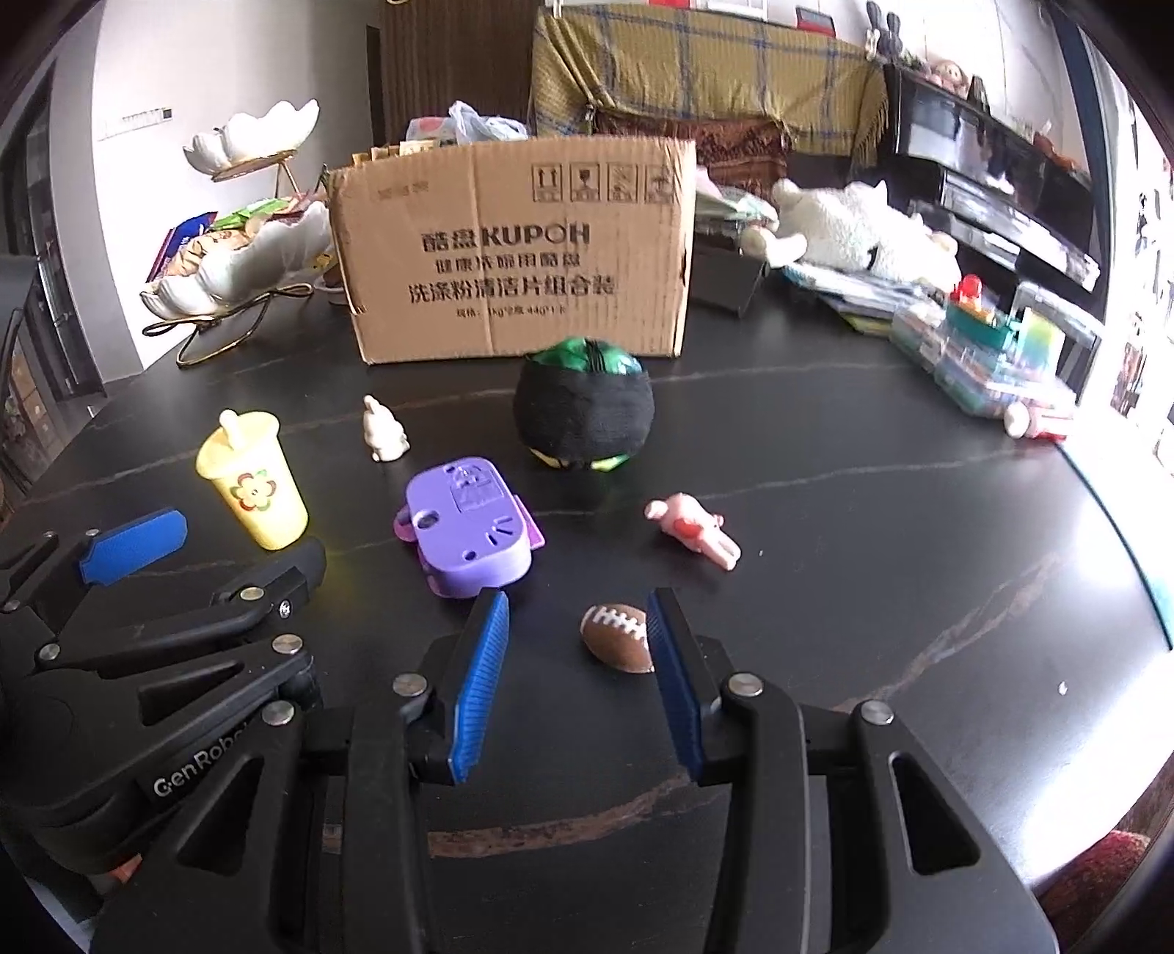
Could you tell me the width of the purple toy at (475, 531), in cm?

4.2 centimeters

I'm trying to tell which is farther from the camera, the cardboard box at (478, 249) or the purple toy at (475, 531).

The cardboard box

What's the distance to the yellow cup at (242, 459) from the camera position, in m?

0.145 meters

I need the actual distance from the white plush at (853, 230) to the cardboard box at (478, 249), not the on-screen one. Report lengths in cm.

41.6 centimeters

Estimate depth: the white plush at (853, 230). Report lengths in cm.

37.7 centimeters

